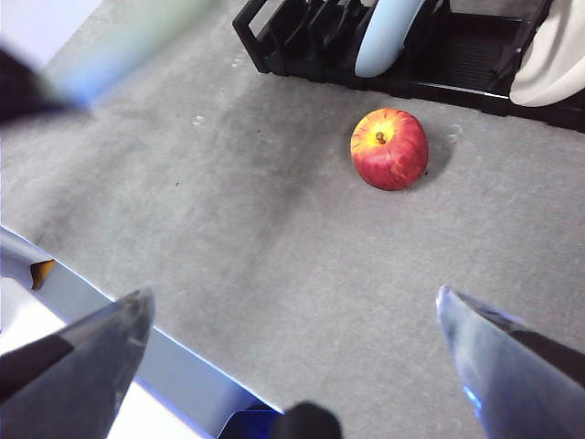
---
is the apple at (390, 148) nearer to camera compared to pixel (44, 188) yes
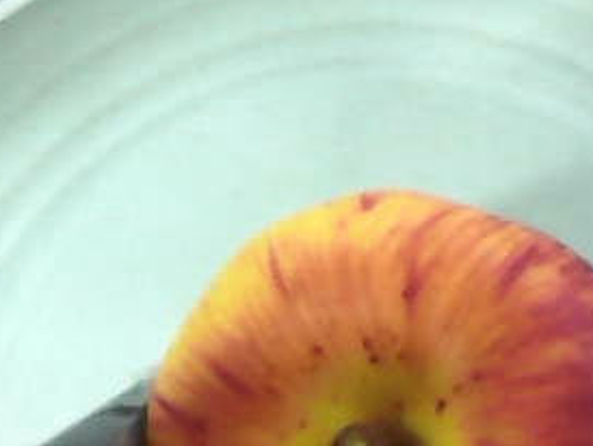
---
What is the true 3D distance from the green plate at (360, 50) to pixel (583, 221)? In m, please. 0.055
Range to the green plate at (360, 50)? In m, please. 0.191
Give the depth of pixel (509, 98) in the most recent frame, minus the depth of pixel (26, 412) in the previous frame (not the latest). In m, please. 0.108
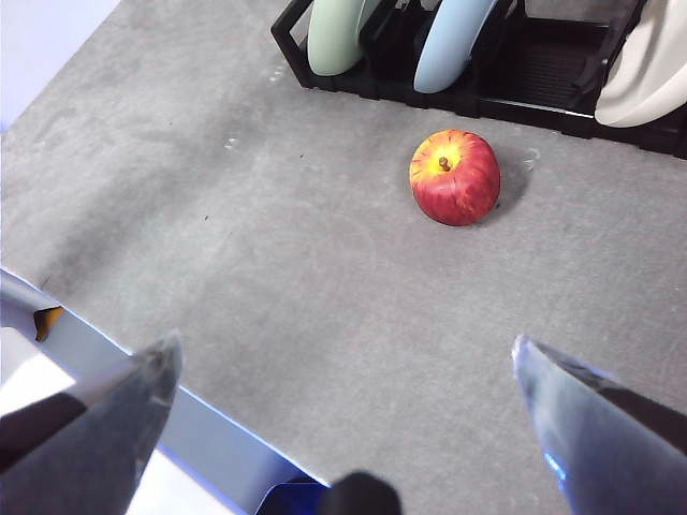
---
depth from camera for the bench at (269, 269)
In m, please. 0.455
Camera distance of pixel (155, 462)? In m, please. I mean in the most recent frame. 0.419
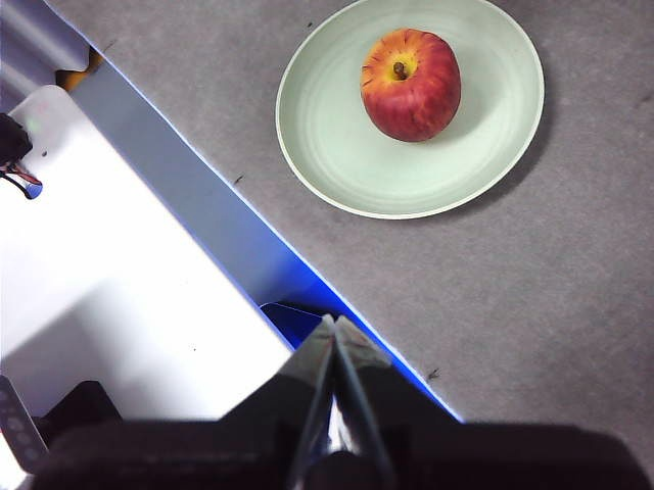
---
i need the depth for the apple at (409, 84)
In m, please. 0.304
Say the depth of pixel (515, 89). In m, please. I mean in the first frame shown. 0.375
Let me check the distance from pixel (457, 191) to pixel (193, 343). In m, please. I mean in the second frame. 0.078
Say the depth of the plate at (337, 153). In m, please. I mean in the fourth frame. 0.373
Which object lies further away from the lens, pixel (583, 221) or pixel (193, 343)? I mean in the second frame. pixel (583, 221)
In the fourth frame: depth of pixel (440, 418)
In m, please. 0.080
